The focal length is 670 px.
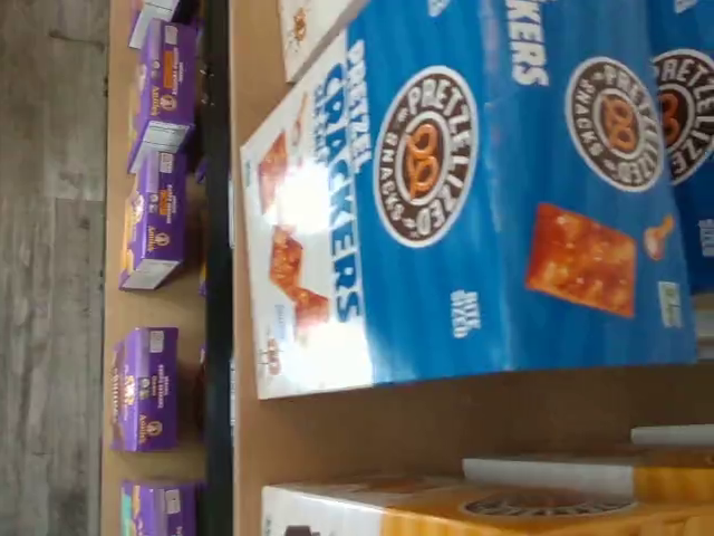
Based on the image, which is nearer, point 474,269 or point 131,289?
point 474,269

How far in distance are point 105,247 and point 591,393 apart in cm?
77.3

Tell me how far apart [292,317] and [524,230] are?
0.152 meters

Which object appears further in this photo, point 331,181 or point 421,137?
point 331,181

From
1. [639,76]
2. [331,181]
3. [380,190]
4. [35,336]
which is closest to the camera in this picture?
[639,76]

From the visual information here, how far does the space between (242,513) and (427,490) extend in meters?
0.121

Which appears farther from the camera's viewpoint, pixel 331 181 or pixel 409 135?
pixel 331 181

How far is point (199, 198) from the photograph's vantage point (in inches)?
41.38

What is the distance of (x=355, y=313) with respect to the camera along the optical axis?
254 millimetres

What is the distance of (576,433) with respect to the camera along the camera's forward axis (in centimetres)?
45.1

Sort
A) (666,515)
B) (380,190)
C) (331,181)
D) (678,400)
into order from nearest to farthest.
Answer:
1. (666,515)
2. (380,190)
3. (331,181)
4. (678,400)

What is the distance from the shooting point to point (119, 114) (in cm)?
102.9

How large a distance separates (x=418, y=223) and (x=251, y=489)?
0.646 feet

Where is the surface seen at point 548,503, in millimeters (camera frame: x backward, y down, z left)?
(-211, 69, -57)

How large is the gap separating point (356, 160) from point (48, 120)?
95.1cm

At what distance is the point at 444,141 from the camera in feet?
0.683

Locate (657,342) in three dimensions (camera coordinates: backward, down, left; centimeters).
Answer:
(-19.3, 1.8, -8.3)

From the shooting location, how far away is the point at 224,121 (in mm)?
416

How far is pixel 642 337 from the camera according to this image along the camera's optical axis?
190 mm

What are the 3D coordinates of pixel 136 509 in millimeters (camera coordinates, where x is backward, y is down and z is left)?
(-814, 275, 276)

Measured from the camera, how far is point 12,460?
93.0 cm

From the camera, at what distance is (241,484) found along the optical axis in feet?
1.140

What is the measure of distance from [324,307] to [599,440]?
268 millimetres
